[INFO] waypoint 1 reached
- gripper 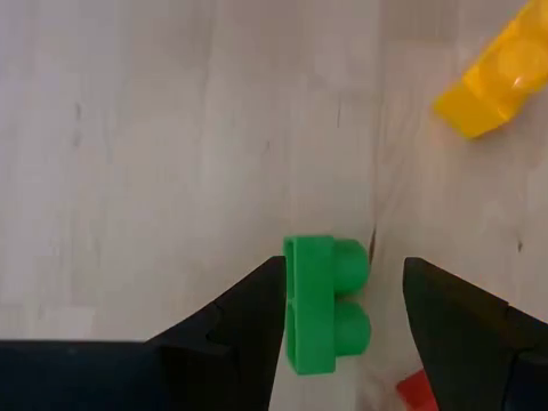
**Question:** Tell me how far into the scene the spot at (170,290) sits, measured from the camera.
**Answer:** About 7.8 inches.

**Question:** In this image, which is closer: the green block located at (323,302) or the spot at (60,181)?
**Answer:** The green block located at (323,302).

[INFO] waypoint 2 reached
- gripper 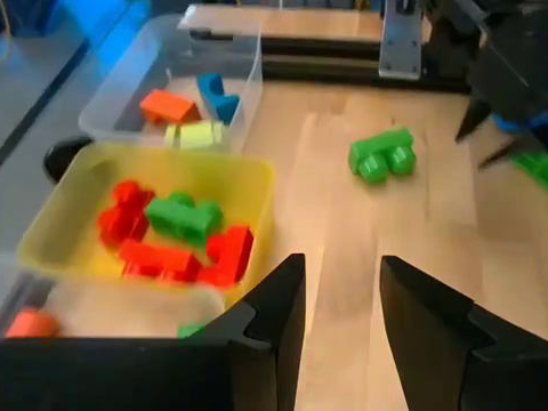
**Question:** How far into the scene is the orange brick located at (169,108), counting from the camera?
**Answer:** About 16.7 inches.

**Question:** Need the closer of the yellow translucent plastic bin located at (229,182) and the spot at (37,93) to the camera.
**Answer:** The yellow translucent plastic bin located at (229,182).

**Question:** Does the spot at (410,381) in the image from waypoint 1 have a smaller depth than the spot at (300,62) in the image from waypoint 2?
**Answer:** Yes.

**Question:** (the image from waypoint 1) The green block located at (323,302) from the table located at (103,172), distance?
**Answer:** About 5.2 inches.

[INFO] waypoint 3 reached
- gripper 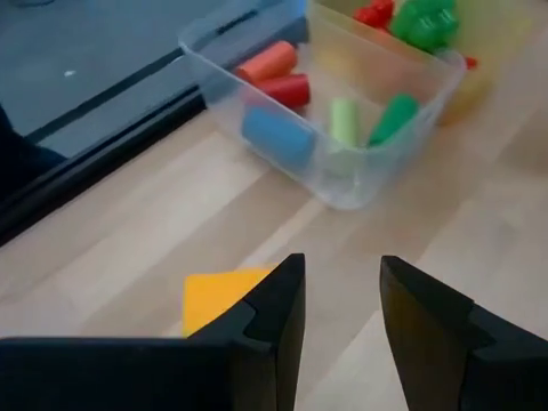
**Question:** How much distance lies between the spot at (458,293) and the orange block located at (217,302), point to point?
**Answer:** About 6.8 inches.

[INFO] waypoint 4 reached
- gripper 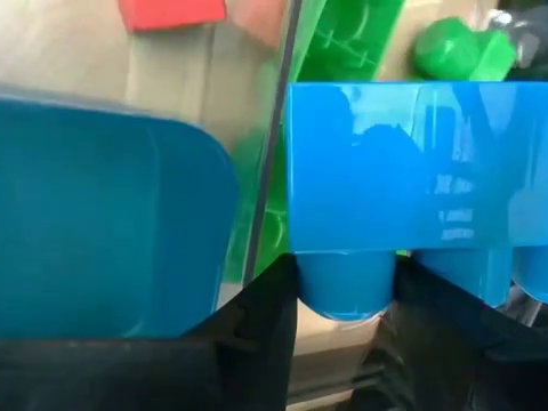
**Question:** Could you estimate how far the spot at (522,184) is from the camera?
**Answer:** About 3.2 inches.

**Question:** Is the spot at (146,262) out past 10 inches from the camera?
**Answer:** No.

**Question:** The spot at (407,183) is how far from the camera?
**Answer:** About 3.1 inches.

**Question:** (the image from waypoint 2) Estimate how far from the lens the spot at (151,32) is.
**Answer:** About 18.2 inches.

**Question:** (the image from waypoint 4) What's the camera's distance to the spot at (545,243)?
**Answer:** About 3.3 inches.

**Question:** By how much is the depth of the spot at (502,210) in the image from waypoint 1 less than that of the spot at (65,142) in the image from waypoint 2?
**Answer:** 7.9 inches.

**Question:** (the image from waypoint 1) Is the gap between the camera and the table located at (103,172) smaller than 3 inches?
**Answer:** No.

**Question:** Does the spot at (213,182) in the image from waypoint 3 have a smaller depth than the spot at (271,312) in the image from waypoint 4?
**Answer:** No.

